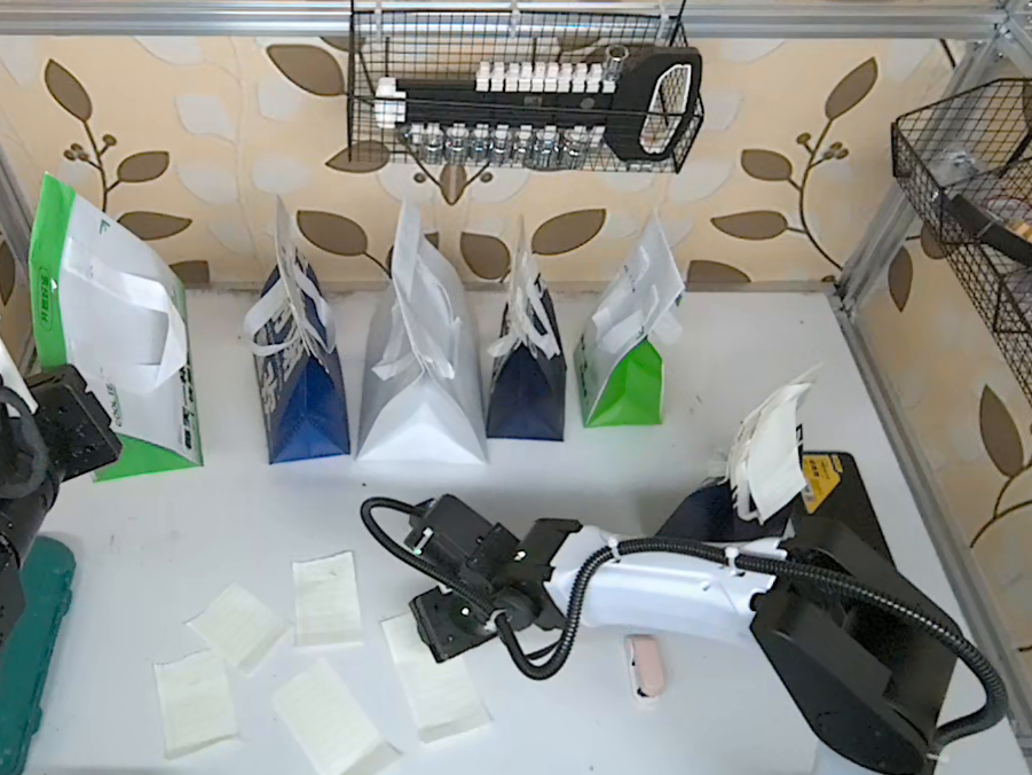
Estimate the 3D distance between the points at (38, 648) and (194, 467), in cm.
25.3
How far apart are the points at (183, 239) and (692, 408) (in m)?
0.732
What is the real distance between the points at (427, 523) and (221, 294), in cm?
64.3
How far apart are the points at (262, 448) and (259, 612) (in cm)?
21.3
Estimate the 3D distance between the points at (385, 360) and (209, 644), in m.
0.372
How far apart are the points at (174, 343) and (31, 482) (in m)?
0.283
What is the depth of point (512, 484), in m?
1.019
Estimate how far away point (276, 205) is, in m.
0.963
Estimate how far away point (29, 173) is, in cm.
112.8
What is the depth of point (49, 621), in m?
0.884
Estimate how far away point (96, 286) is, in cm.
70.7
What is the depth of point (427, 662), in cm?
88.6
